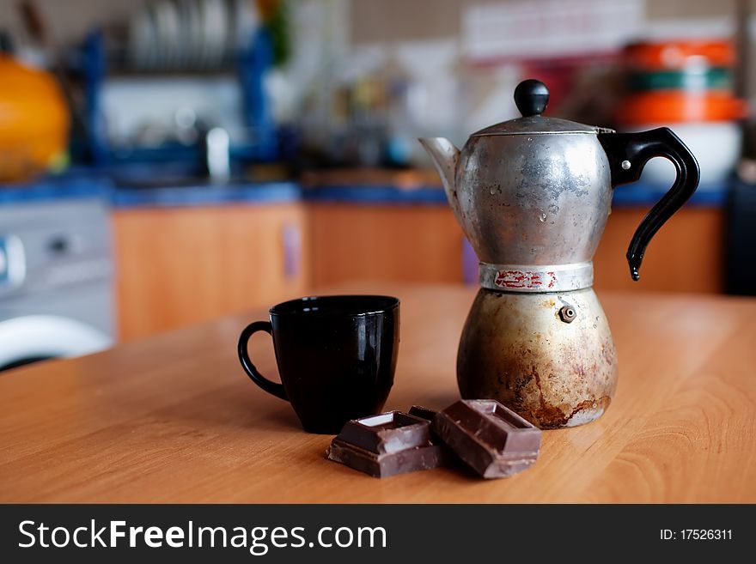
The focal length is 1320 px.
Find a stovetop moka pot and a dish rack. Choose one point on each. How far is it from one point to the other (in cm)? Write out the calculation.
Stovetop moka pot: at (546, 252), depth ≈ 75.5 cm
Dish rack: at (177, 152), depth ≈ 275.6 cm
Offset across the image ≈ 57.6 cm
Depth offset = 275.6 - 75.5 = 200.1 cm
Total distance = √(offset across the image² + depth offset²) = √(57.6² + 200.1²) = 208.2 cm
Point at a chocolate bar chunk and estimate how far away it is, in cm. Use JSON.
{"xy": [386, 445], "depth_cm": 68.9}
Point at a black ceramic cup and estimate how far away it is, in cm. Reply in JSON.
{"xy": [329, 357], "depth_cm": 74.7}
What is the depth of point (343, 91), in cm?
299.5
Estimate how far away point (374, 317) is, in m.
0.75
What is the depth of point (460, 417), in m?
0.70
